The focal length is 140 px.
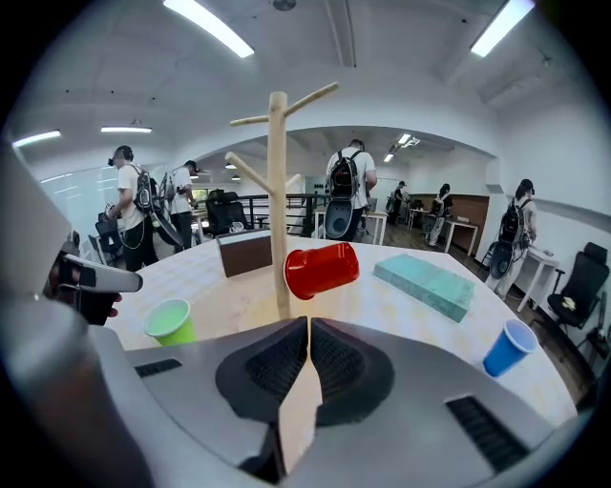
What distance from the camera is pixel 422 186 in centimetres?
393.7

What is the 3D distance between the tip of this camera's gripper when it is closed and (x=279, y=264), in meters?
0.096

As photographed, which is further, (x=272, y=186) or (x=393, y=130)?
(x=393, y=130)

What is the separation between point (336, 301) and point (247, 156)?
19.125 feet

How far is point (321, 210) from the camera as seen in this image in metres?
2.536

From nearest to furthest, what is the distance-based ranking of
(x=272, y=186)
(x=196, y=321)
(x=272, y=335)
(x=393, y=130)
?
1. (x=272, y=335)
2. (x=272, y=186)
3. (x=196, y=321)
4. (x=393, y=130)

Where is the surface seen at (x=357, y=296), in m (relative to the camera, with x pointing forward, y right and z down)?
(0.315, 0.112, 0.115)

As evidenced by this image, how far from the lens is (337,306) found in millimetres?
288

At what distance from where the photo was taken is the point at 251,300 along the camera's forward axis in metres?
0.298

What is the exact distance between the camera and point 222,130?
2.601 meters

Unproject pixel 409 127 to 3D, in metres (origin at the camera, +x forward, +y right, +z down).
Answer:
(1.760, 1.728, -2.083)

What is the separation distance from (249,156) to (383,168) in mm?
4795

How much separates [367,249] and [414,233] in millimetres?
4723

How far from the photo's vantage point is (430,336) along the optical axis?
0.190 meters

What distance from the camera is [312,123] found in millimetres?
2186

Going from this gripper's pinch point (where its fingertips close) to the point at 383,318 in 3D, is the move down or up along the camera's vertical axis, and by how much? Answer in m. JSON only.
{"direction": "down", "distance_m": 0.087}

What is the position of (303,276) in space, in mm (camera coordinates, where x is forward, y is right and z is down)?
(167, -7, 35)

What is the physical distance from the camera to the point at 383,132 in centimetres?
207.9

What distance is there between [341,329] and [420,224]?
6176 millimetres

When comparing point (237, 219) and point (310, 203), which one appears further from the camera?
point (310, 203)

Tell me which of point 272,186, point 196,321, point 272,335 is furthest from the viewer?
point 196,321

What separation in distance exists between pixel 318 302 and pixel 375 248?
44.0 cm

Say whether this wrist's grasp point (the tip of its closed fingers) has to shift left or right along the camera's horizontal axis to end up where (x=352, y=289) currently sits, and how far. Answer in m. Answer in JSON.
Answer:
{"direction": "right", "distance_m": 0.115}

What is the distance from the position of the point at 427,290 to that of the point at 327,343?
31.7 cm

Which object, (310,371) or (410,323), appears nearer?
(310,371)

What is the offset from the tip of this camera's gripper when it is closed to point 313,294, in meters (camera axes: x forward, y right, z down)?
(0.069, 0.013, 0.007)

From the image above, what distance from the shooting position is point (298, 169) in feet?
15.469
